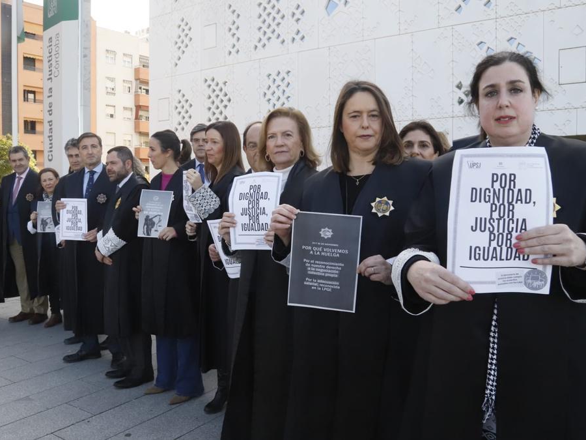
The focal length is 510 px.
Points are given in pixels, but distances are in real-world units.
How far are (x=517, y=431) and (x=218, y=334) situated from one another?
2.84 m

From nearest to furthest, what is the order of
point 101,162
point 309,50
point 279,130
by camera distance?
1. point 279,130
2. point 101,162
3. point 309,50

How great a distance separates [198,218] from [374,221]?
7.33 feet

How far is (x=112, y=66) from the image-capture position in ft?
161

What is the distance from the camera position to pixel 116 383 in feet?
15.1

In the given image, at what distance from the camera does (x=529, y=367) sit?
168cm

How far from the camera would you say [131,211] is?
4.60m

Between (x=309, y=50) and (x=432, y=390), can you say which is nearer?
(x=432, y=390)

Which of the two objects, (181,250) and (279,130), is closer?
(279,130)

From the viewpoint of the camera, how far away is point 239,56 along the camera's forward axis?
571 inches

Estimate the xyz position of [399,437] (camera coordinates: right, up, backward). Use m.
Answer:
(0.41, -0.83, -1.97)

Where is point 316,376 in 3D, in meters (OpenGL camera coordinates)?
(0.11, -0.75, -2.44)

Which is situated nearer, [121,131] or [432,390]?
[432,390]

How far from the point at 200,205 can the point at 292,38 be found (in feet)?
35.0

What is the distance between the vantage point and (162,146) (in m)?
4.59

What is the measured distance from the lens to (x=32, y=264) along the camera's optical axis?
688cm

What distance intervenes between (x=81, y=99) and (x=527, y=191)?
30.2ft

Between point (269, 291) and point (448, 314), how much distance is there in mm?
1336

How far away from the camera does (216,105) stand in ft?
49.5

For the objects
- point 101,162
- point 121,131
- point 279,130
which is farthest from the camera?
point 121,131

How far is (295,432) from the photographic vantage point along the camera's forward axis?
2489mm

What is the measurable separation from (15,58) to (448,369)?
15.0 meters

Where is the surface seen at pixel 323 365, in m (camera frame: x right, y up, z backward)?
(0.15, -0.69, -2.43)
